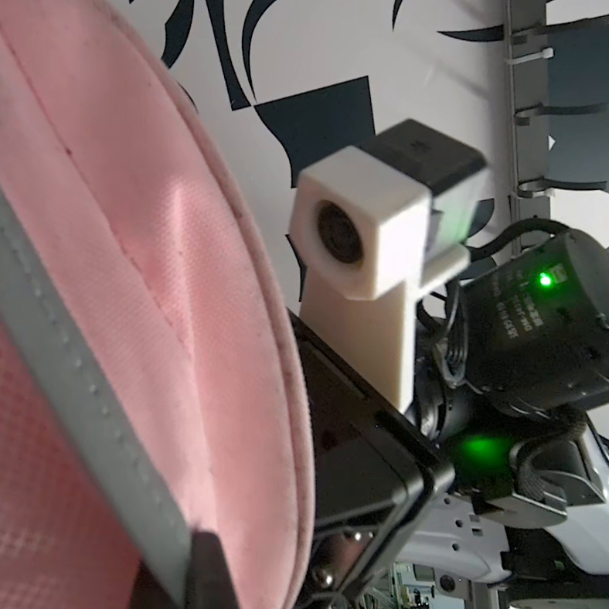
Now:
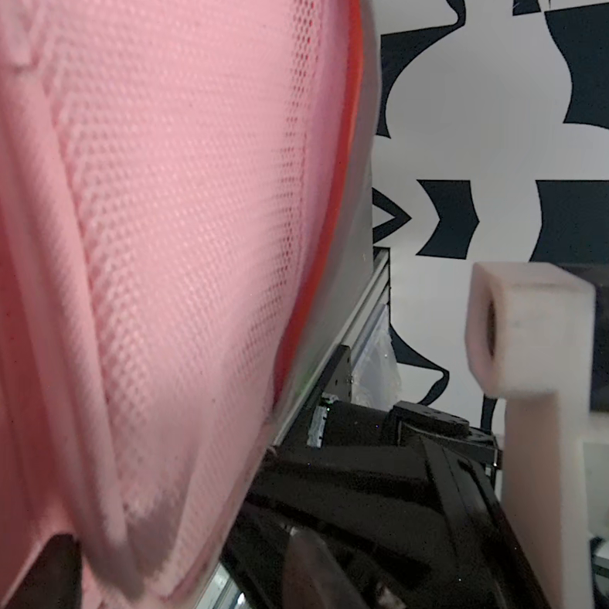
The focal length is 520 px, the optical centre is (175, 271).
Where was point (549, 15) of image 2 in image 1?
[258, 108]
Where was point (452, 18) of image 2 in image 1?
hidden
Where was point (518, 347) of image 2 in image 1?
moved
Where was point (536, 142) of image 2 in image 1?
[276, 205]
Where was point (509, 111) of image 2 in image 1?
[250, 185]
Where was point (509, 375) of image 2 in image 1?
moved
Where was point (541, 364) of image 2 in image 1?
moved
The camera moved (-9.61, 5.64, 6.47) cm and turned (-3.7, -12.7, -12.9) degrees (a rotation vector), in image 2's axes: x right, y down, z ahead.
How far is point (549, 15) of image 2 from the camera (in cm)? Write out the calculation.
In image 1: (258, 108)
Lens distortion: small, but non-square pixels can throw off triangulation
Depth by eye: about 52.3 cm
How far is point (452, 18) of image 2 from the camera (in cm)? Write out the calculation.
In image 1: hidden, so can't triangulate
Depth by eye: about 56.8 cm
